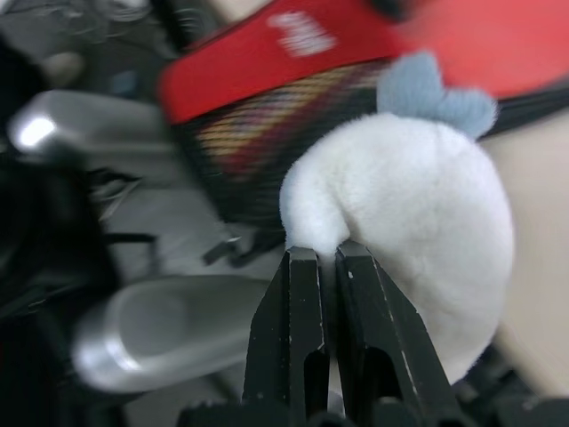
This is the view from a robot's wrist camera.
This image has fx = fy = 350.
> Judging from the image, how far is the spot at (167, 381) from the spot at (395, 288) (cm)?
Close to 29.2 cm.
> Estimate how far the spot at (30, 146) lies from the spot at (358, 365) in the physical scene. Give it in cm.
Around 41.4 cm.
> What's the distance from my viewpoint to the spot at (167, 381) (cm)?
Around 30.5 cm.
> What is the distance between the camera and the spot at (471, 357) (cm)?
Maybe 10.4 cm.
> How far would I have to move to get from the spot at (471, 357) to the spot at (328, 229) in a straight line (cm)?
Somewhere around 6.1 cm.
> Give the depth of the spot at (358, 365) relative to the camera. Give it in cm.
About 6.4 cm.
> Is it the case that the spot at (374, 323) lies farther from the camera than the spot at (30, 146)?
No
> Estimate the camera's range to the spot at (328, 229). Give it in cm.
9.3 cm from the camera.
